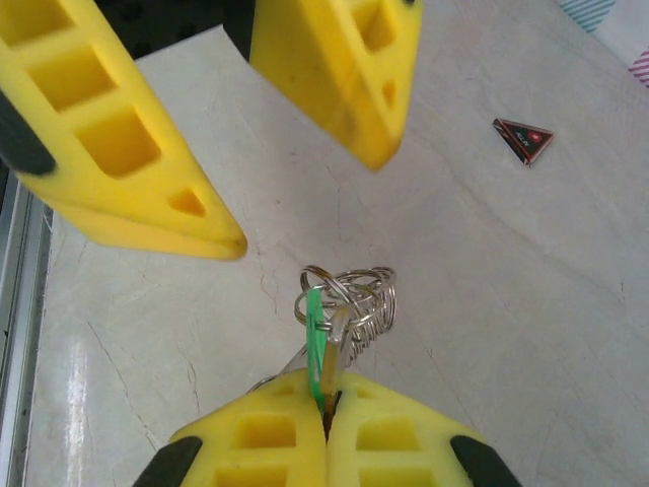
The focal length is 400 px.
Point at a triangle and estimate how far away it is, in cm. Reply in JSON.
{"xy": [523, 139], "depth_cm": 42.0}
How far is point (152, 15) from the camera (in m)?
0.112
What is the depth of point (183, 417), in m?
0.240
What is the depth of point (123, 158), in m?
0.074
